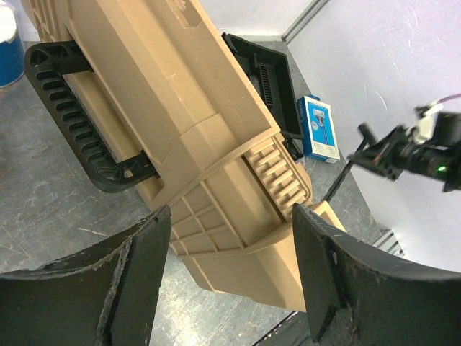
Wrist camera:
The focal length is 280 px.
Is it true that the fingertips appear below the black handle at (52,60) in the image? yes
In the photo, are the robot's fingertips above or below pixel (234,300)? above
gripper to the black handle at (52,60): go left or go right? left
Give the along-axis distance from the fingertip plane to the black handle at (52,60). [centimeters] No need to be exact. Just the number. 14
